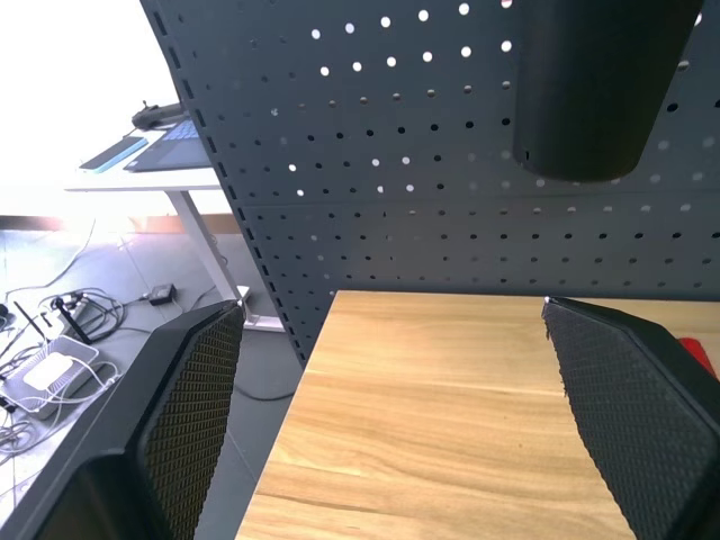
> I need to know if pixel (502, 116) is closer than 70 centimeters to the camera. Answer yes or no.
Yes
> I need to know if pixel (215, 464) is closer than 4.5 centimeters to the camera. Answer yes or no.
No
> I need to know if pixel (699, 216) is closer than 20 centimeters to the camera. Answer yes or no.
No
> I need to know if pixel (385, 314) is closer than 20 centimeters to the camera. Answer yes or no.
No
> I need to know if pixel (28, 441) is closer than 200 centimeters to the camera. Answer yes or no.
Yes
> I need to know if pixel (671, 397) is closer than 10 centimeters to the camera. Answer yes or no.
Yes
